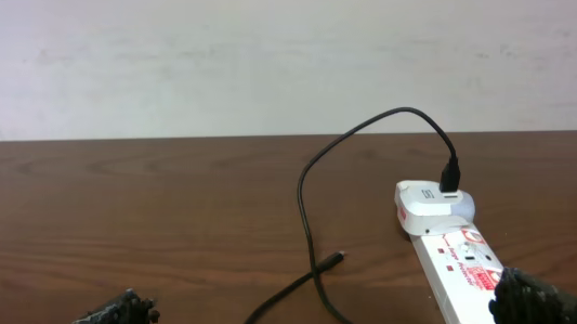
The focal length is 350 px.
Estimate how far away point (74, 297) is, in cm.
31.1
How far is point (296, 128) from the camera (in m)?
0.606
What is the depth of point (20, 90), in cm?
57.8
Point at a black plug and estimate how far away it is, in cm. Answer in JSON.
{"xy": [450, 179], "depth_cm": 33.9}
